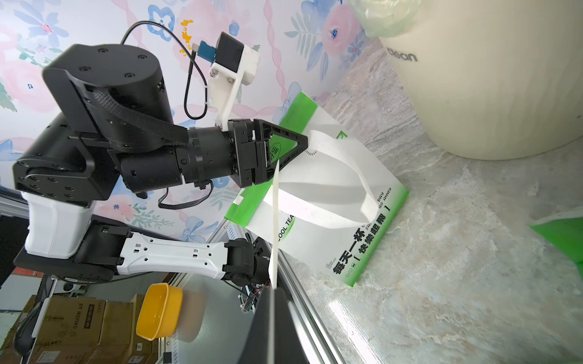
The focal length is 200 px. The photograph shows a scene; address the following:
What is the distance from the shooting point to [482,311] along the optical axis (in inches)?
10.86

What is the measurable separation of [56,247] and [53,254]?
22 millimetres

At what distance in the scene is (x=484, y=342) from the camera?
26.5 centimetres

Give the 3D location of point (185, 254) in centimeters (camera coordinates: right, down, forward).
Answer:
(-19.1, 13.8, 41.8)

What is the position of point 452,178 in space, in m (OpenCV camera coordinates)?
(0.308, -0.006, 0.360)

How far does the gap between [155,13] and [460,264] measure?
73.4 cm

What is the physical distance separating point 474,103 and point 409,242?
22.3 centimetres

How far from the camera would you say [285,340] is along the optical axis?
6.3 cm

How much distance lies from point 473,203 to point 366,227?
0.17 meters

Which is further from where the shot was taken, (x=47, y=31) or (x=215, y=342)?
(x=215, y=342)

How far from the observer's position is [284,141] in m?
0.26

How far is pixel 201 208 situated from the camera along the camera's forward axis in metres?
0.75

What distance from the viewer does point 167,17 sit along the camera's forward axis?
0.46 meters

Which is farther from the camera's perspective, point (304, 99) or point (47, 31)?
point (47, 31)

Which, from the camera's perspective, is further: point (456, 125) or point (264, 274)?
point (264, 274)

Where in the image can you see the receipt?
(275,217)

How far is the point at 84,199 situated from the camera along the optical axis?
0.656 feet

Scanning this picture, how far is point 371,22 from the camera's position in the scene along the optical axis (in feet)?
0.72
